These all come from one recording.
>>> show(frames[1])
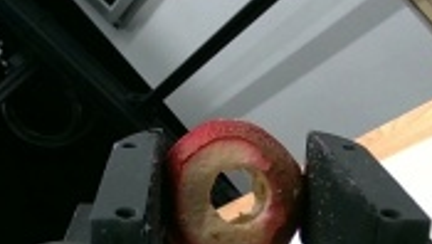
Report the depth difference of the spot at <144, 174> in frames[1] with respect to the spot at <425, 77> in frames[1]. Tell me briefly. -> Looks like -4.9 feet.
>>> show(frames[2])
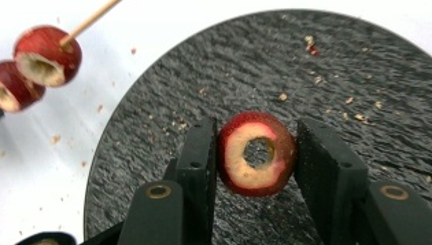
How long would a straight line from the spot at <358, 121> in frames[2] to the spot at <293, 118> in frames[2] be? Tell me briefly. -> Somewhere around 0.1 feet.
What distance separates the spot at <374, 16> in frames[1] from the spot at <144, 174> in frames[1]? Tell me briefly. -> I get 5.1 feet.
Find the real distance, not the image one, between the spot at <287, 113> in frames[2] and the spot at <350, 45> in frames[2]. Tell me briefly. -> Just about 0.2 feet.
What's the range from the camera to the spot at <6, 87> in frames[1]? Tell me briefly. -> It's roughly 5.1 feet from the lens.
